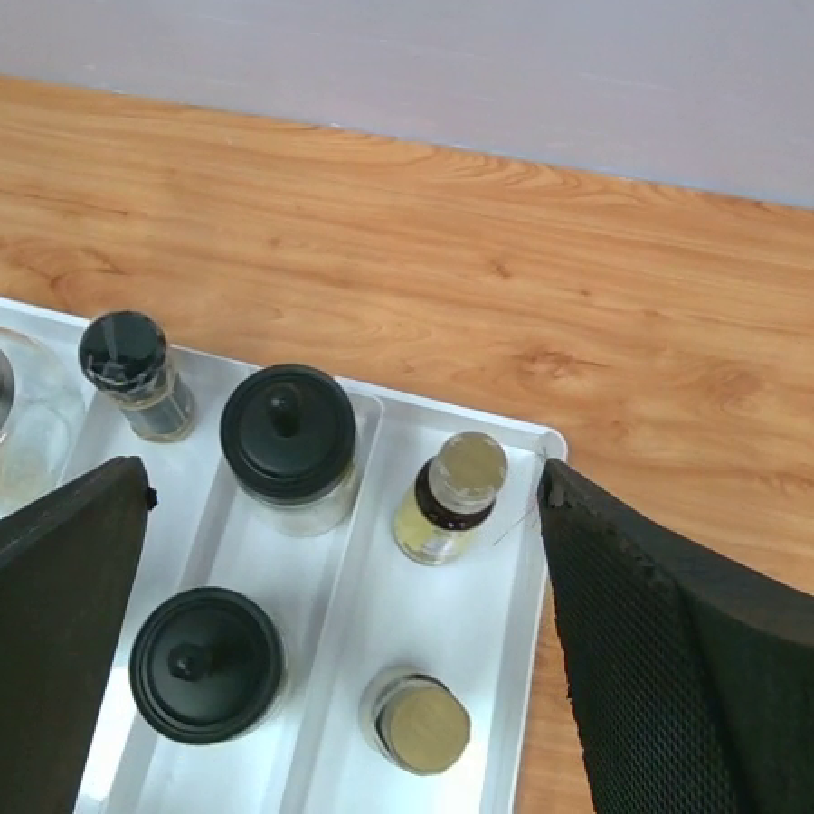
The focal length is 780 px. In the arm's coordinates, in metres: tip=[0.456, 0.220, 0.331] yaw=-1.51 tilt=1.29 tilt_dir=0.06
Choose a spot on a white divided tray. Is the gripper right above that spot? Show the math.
White divided tray: at (369, 610)
Going straight down, the gripper lands at: (347, 638)
Offset right in the picture ≈ 0.012 m
Offset up in the picture ≈ 0.014 m
Picture right, in the arm's axes = (cos(yaw), sin(yaw)) = (cos(-1.51), sin(-1.51)) = (0.061, -0.998)
Picture up, in the arm's axes = (-sin(yaw), cos(yaw)) = (0.998, 0.061)
Move = offset right * picture right + offset up * picture up = 0.012 * (0.061, -0.998) + 0.014 * (0.998, 0.061) = (0.015, -0.011) m
New position = tip + move = (0.456, 0.220) + (0.015, -0.011) = (0.471, 0.209) m
Distance to move = sqrt(0.015^2 + (-0.011)^2) = 0.019 m
Lined up (within 0.02 m)? 0.019 < 0.02, so yes
